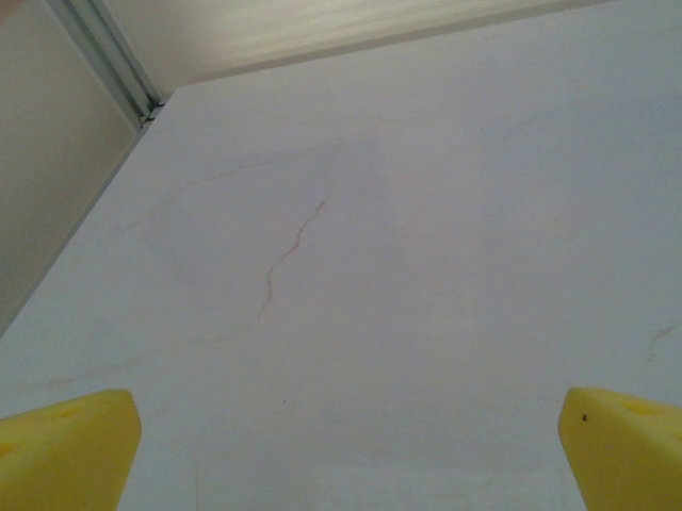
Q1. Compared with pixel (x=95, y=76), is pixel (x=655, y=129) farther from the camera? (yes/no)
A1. no

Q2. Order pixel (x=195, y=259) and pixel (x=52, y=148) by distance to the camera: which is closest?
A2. pixel (x=195, y=259)

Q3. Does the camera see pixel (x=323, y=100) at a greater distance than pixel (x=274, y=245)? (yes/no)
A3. yes

